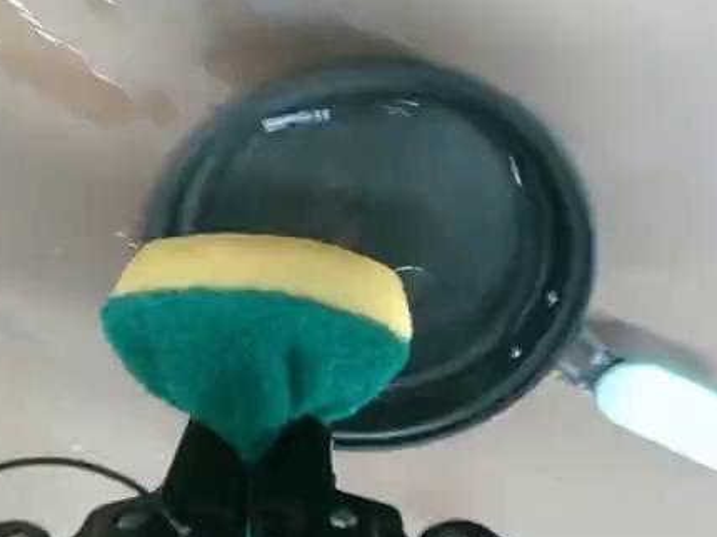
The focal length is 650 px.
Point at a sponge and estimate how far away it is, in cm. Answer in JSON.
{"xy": [259, 332], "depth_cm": 13.6}
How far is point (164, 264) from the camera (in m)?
0.14
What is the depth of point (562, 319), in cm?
24.3
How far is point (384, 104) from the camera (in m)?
0.23
